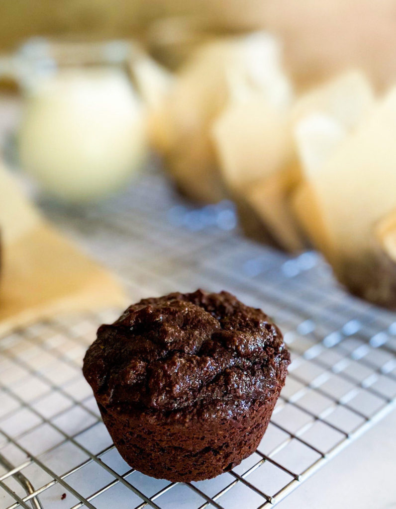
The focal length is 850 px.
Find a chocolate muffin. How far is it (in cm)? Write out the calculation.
Position in the image: (187, 383)
Edge pixels: (104, 423), (280, 336)
Span in pixels = √((280 − 104)² + (423 − 336)²) = 196 px
Actual span ≈ 6.7 cm
Depth = focal length × actual span / span in pixels = 850 × 6.7 / 196 = 29.1 cm
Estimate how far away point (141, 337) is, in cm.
29.4
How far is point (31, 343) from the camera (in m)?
0.41
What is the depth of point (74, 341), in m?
0.41
